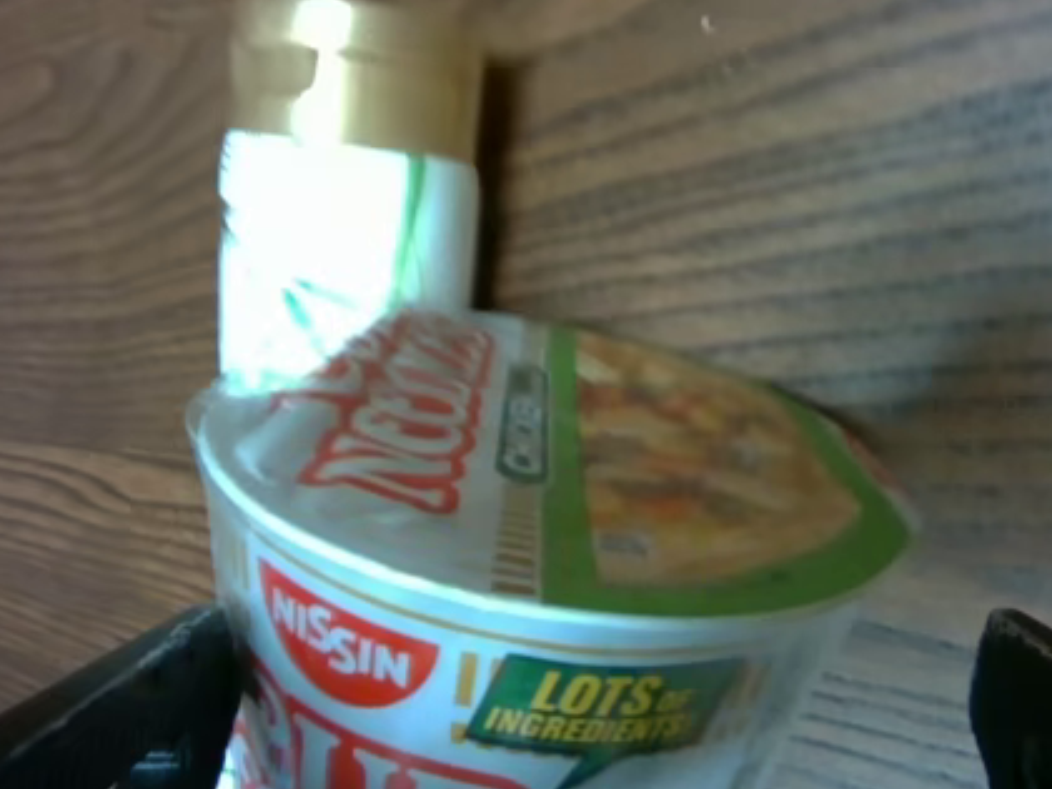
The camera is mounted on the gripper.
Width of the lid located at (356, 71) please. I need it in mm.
~26 millimeters

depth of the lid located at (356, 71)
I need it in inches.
~5.8 inches

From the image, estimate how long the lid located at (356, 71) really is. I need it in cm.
~4.7 centimeters

